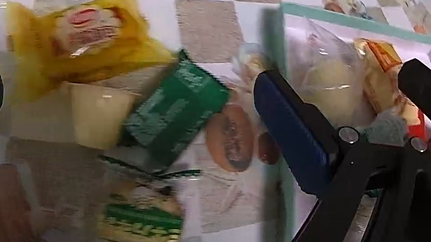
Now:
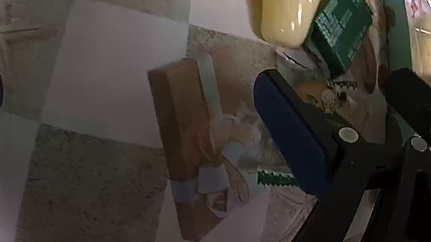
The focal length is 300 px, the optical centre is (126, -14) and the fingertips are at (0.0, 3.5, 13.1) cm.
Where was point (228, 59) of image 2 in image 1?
[44, 163]
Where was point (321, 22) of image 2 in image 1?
[132, 123]
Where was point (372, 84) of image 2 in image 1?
[246, 159]
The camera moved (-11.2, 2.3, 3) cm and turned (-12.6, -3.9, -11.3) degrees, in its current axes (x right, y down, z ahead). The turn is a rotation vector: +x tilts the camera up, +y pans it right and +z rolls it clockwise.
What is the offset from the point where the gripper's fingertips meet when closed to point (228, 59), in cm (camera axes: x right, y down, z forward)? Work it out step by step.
Same point in image 1: (44, 163)
Lens distortion: too large to triangulate
Estimated depth ≈ 15.2 cm
Right of the camera ≈ 5.5 cm
Down from the camera ≈ 3.9 cm
Offset = (right, down, depth) - fingertips = (5.5, 3.9, 15.2) - (0.0, 3.5, 13.1) = (5.5, 0.4, 2.1) cm
Between the fingers? no
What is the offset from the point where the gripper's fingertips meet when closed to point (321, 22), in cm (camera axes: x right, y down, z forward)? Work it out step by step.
Same point in image 1: (132, 123)
Lens distortion: too large to triangulate
Estimated depth ≈ 14.8 cm
Right of the camera ≈ 11.5 cm
Down from the camera ≈ 2.1 cm
Offset = (right, down, depth) - fingertips = (11.5, 2.1, 14.8) - (0.0, 3.5, 13.1) = (11.5, -1.4, 1.7) cm
Between the fingers? no
